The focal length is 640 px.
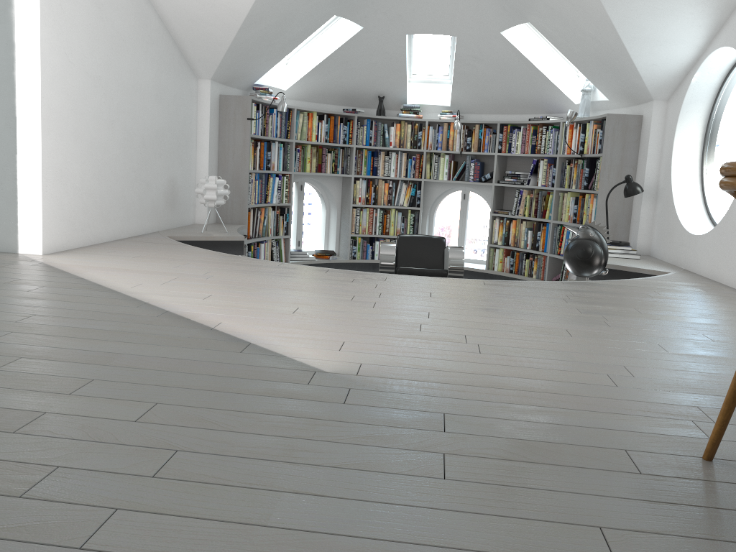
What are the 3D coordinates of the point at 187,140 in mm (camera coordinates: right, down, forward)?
(-1788, -1151, 6303)

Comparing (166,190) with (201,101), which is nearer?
(166,190)

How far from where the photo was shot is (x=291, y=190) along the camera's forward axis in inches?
303

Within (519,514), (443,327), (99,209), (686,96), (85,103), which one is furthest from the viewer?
(686,96)

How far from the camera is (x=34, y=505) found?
121cm

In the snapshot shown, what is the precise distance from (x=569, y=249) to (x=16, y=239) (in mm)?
3930

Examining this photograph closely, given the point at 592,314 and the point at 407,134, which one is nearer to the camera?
the point at 592,314

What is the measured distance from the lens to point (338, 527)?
1.20 metres

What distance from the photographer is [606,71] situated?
6.20m

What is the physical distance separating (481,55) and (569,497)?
6745mm

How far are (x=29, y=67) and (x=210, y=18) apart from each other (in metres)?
1.91

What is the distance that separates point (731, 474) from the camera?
1522 mm

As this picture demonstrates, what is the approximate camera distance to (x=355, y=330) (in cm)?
265

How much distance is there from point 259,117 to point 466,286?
4012 millimetres

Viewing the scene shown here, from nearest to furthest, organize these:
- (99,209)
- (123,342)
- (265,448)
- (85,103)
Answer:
(265,448) < (123,342) < (85,103) < (99,209)

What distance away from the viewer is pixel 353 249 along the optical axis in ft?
27.5

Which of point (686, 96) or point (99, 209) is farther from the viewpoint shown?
point (686, 96)

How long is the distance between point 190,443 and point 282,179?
6.24 metres

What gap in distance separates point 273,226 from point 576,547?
6627mm

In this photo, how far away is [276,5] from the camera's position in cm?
552

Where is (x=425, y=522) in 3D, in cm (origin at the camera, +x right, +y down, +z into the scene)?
(11, 51, 123)

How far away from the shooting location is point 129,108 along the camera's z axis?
509cm

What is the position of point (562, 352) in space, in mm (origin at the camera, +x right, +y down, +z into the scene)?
(766, 377, 2511)
